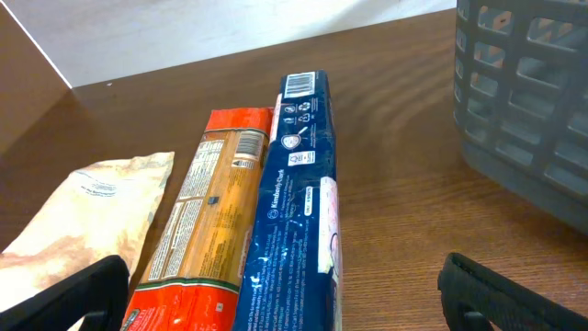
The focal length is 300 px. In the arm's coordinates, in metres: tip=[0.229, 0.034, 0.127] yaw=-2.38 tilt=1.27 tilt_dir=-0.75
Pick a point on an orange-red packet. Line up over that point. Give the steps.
Orange-red packet: pixel (207, 221)
Where the gripper would land: below the image
Gap right in the image ≈ -0.101 m
Gap up in the image ≈ 0.110 m
Image right, in the arm's axes = (cos(yaw), sin(yaw)) = (cos(-2.38), sin(-2.38)) = (-0.724, -0.690)
Image up, in the arm's axes = (-sin(yaw), cos(yaw)) = (0.690, -0.724)
Move = gap right × image right + gap up × image up = -0.101 × (-0.724, -0.690) + 0.110 × (0.690, -0.724) = (0.149, -0.010) m
Target = tip + move = (0.229, 0.034) + (0.149, -0.010) = (0.378, 0.024) m
Distance to move = √(0.149² + (-0.010)²) = 0.149 m
Lined up to begin with (within 0.02 m)? 0.149 ≥ 0.02, so no
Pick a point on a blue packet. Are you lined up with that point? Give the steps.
Blue packet: pixel (299, 211)
Where the gripper would land: below the image
Gap right in the image ≈ -0.011 m
Gap up in the image ≈ 0.077 m
Image right, in the arm's axes = (cos(yaw), sin(yaw)) = (cos(-2.38), sin(-2.38)) = (-0.724, -0.690)
Image up, in the arm's axes = (-sin(yaw), cos(yaw)) = (0.690, -0.724)
Move = gap right × image right + gap up × image up = -0.011 × (-0.724, -0.690) + 0.077 × (0.690, -0.724) = (0.061, -0.048) m
Target = tip + move = (0.229, 0.034) + (0.061, -0.048) = (0.290, -0.014) m
Distance to move = √(0.061² + (-0.048)²) = 0.078 m
Lined up (within 0.02 m)? 0.078 ≥ 0.02, so no
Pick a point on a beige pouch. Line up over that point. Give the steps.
Beige pouch: pixel (78, 216)
Where the gripper would land: below the image
Gap right in the image ≈ -0.262 m
Gap up in the image ≈ 0.146 m
Image right, in the arm's axes = (cos(yaw), sin(yaw)) = (cos(-2.38), sin(-2.38)) = (-0.724, -0.690)
Image up, in the arm's axes = (-sin(yaw), cos(yaw)) = (0.690, -0.724)
Move = gap right × image right + gap up × image up = -0.262 × (-0.724, -0.690) + 0.146 × (0.690, -0.724) = (0.290, 0.075) m
Target = tip + move = (0.229, 0.034) + (0.290, 0.075) = (0.519, 0.109) m
Distance to move = √(0.290² + 0.075²) = 0.300 m
Lined up to begin with (within 0.02 m)? 0.300 ≥ 0.02, so no
